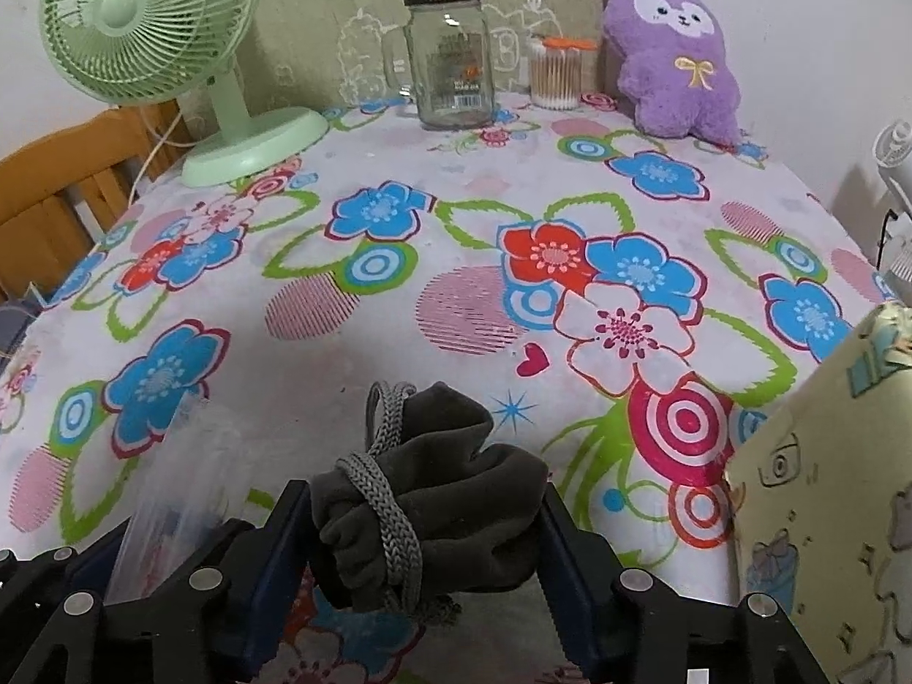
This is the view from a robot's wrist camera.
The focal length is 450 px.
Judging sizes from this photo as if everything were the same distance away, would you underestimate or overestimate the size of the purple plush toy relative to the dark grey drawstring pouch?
underestimate

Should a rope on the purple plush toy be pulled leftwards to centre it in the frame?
yes

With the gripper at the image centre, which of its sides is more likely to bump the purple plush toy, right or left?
right

